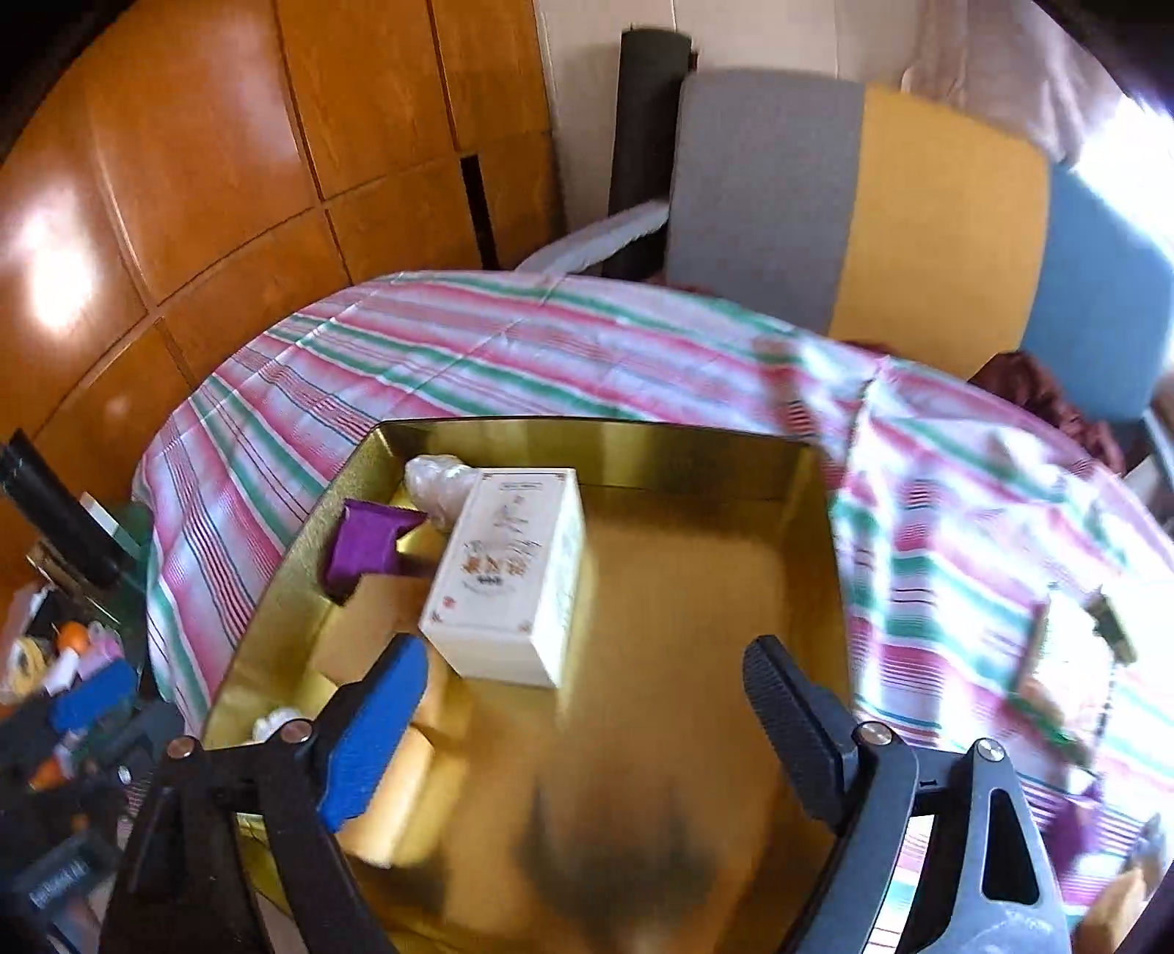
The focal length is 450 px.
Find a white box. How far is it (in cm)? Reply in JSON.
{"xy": [499, 604], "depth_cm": 17.8}
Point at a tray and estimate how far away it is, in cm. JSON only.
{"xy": [621, 809], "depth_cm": 16.6}
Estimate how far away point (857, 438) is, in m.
0.263
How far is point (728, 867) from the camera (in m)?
0.141
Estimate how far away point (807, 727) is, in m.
0.075
